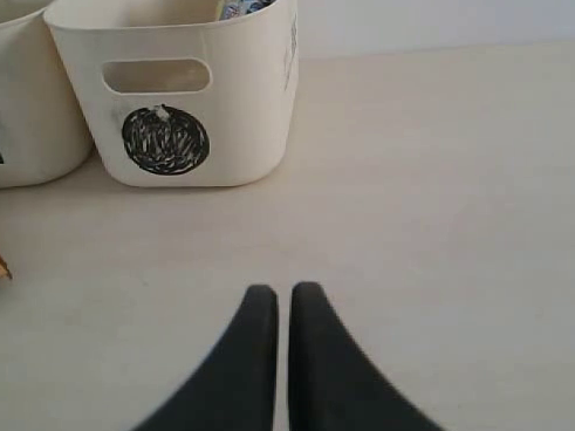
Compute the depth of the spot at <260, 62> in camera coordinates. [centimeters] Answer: 41.0 cm
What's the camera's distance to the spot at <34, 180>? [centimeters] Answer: 50.2 cm
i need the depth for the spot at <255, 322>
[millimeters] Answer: 99 mm
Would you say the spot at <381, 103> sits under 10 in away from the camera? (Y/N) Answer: N
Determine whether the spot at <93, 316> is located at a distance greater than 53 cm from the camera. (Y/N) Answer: N
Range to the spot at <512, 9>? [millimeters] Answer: 632 mm
